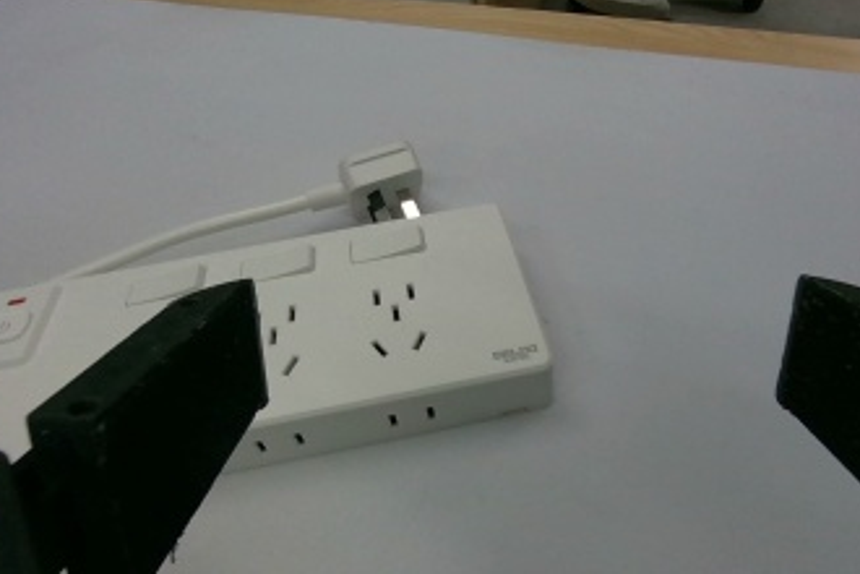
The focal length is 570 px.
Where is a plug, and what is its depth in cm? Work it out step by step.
Location: (381, 173)
Endpoints: (343, 187), (421, 179)
Apparent size = sqrt((421 - 343)^2 + (187 - 179)^2) = 78 px
Physical size ≈ 3.6 cm
Distance = focal length * physical size / apparent size = 570 * 3.6 / 78 = 26.3 cm
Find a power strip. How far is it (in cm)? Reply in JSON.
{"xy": [405, 337], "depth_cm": 19.6}
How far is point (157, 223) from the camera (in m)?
0.29
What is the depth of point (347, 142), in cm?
32.6
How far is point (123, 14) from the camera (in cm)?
49.9
